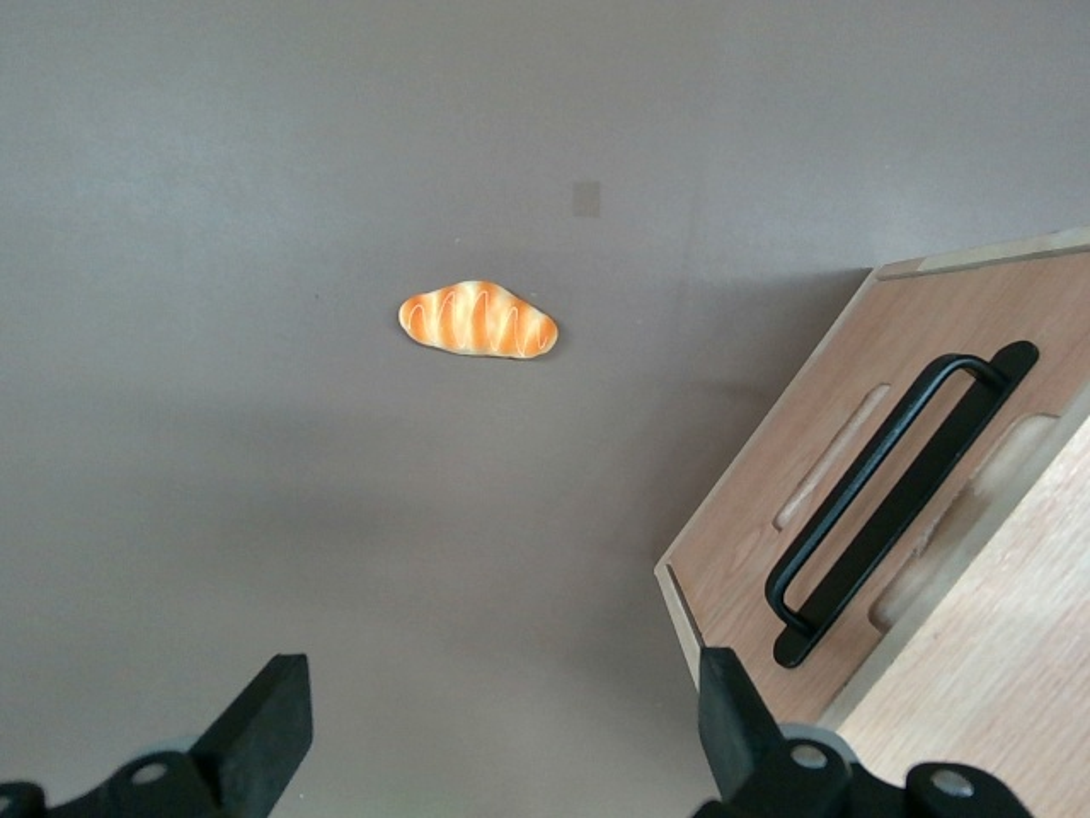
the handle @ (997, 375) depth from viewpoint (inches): 12.9
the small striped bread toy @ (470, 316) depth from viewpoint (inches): 21.6
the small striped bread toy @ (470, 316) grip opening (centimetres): 6.1
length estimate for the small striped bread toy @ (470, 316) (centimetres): 13.2
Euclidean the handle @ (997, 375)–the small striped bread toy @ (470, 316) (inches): 14.6
